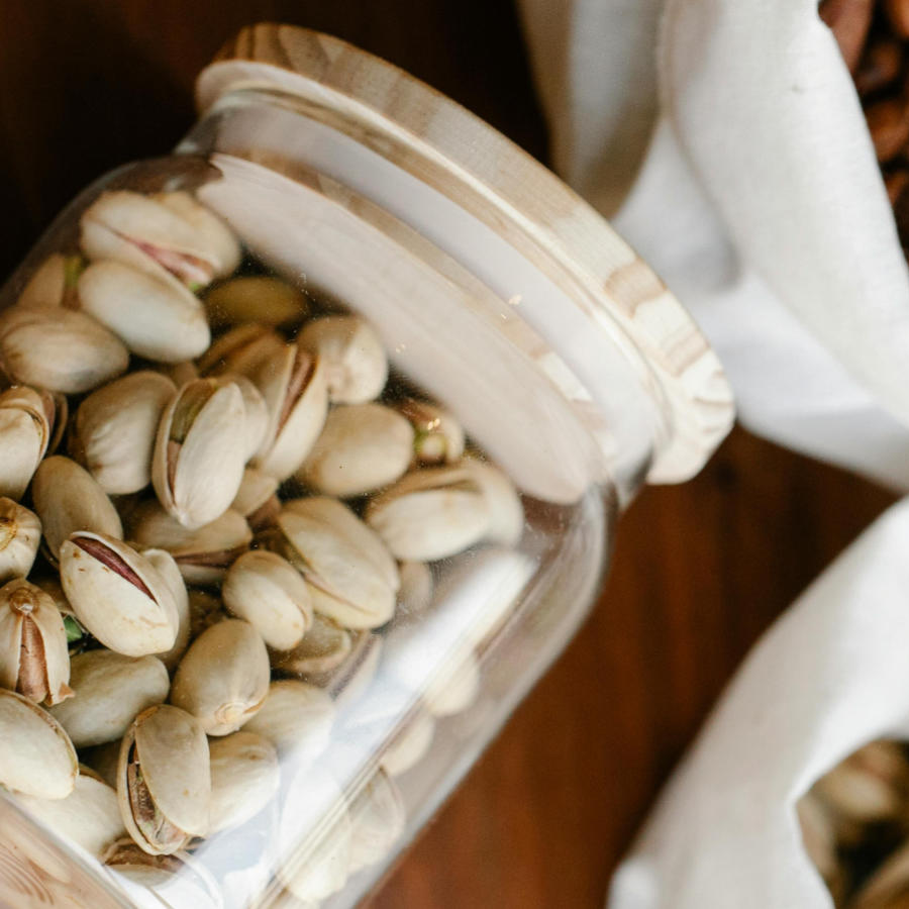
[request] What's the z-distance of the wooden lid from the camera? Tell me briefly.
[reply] Roughly 24 centimetres.
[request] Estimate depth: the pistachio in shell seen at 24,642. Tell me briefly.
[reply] 22 centimetres or so.
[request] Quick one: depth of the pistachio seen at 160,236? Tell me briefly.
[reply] It's roughly 25 centimetres from the lens.
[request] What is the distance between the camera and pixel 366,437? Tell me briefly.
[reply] Estimated at 24 centimetres.
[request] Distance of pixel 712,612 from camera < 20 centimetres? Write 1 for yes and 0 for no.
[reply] 0
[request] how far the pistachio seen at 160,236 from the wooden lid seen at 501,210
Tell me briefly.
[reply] I get 5 centimetres.
